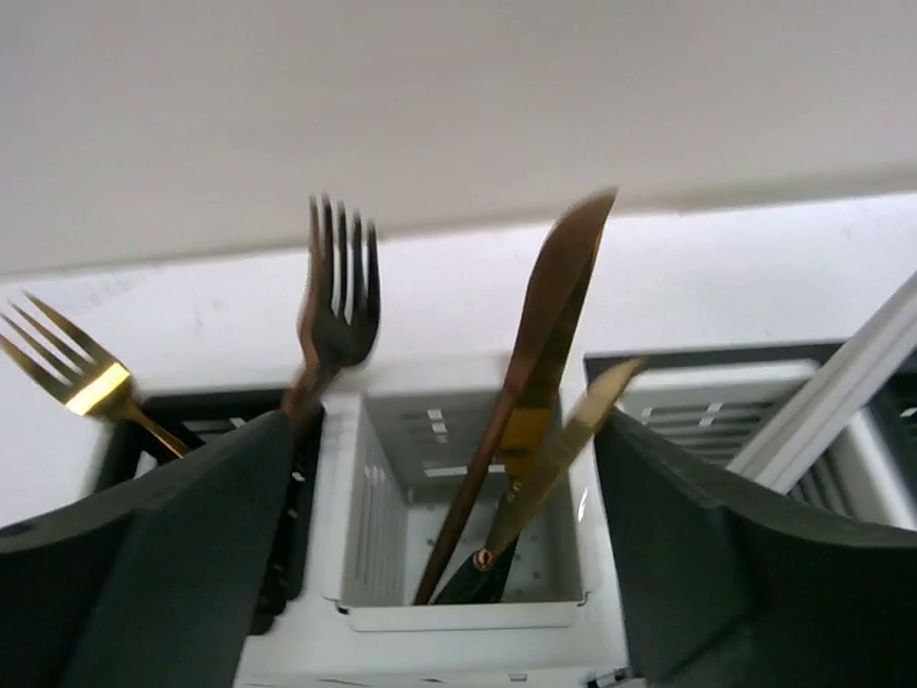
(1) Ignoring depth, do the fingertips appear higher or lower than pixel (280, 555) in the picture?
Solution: higher
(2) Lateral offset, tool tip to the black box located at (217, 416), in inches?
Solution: left: 3.6 in
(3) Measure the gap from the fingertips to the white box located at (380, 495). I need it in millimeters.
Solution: 98 mm
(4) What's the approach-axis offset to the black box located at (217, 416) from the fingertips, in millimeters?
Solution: 42 mm
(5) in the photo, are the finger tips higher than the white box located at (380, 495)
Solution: yes
